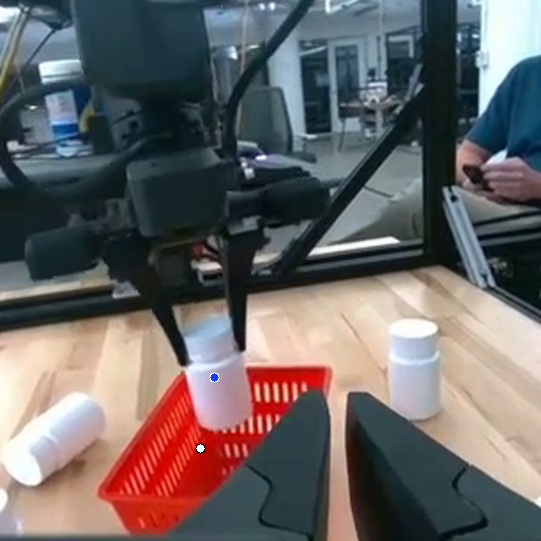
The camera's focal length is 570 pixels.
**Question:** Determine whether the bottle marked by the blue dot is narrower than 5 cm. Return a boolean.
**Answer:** True

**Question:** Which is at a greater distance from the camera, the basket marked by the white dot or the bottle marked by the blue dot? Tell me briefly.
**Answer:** The basket is the farther one.

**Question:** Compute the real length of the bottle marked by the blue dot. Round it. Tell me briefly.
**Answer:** That's around 7 cm.

